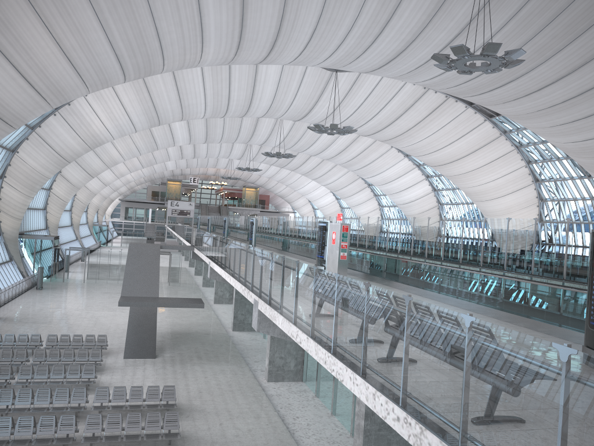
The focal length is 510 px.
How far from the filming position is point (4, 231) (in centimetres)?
4117

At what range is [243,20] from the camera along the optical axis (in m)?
25.4

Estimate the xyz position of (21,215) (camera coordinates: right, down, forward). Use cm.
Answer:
(-2292, -65, 4274)

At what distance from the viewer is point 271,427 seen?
16.8 metres

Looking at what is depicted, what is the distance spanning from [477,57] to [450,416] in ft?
67.4

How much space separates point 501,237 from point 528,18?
18.8 metres

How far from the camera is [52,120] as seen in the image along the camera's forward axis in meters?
38.4

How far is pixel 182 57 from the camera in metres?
27.6

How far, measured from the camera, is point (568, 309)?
8995 mm

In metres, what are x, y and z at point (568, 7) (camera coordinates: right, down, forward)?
(13.79, -10.93, 26.16)

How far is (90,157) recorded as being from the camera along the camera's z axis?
57.8 metres

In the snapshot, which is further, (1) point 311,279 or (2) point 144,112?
(2) point 144,112

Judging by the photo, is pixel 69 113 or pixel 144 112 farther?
pixel 144 112

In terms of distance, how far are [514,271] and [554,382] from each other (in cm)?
984

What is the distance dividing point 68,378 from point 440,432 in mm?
18560

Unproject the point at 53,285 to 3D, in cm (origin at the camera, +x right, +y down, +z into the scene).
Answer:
(-2106, 538, 4440)

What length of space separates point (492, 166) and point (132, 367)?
4018cm

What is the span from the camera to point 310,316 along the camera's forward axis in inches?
304

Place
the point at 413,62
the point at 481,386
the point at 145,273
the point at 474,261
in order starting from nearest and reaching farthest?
the point at 481,386, the point at 474,261, the point at 145,273, the point at 413,62

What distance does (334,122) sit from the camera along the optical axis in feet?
164

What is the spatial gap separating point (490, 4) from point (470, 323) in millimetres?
26500

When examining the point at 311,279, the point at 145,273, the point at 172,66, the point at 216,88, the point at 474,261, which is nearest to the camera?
the point at 311,279
